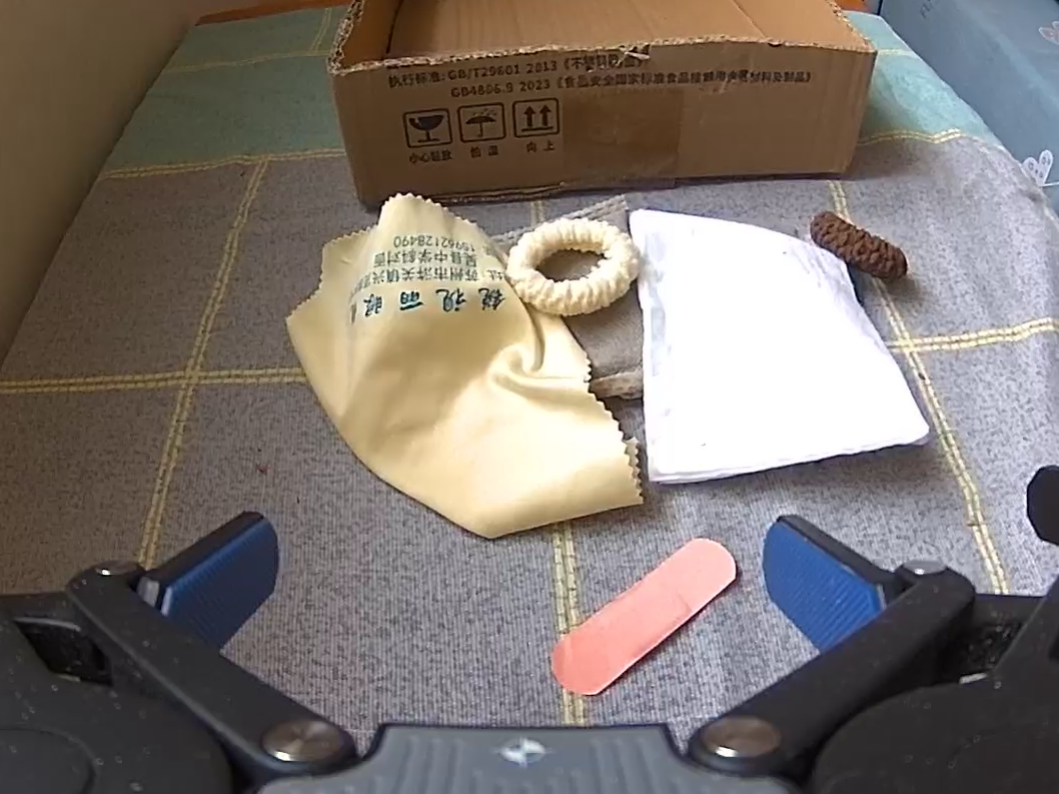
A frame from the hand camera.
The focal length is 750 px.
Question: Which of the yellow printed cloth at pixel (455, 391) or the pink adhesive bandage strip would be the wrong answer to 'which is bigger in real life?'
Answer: the pink adhesive bandage strip

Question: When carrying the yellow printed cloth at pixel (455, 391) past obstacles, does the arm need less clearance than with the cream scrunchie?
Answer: no

